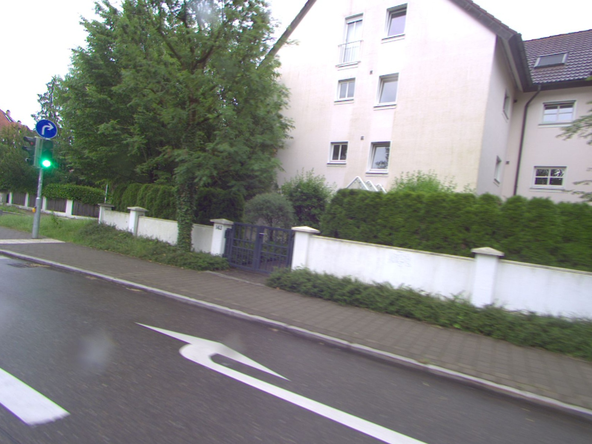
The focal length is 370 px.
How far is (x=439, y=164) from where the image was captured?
13.4 meters

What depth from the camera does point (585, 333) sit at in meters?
5.48

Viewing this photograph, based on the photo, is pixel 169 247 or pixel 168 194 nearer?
pixel 169 247

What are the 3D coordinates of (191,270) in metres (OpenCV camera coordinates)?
(-2.62, 1.17, 9.17)

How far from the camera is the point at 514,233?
6.88 m

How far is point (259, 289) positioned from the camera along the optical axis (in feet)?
25.8

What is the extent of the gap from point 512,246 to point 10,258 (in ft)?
36.2

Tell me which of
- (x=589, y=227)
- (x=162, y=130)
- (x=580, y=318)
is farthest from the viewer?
(x=162, y=130)

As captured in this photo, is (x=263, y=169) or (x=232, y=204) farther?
(x=232, y=204)

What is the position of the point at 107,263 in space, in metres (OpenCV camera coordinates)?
(-4.62, 0.99, 8.97)

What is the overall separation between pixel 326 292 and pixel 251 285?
1766mm

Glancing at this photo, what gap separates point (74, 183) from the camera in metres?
33.7

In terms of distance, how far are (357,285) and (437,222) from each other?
82.8 inches

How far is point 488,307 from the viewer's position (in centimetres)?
634

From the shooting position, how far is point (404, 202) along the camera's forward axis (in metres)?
8.04

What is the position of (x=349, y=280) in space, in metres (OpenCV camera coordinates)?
(1.11, 1.18, 7.60)

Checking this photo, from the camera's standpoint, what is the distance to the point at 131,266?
8867 mm

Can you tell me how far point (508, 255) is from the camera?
688cm

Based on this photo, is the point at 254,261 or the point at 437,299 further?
the point at 254,261

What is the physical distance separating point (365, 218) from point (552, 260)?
3.64 m

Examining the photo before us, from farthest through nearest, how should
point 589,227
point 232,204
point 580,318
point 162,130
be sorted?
1. point 162,130
2. point 232,204
3. point 589,227
4. point 580,318

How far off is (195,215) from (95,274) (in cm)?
380

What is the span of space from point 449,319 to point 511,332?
94cm
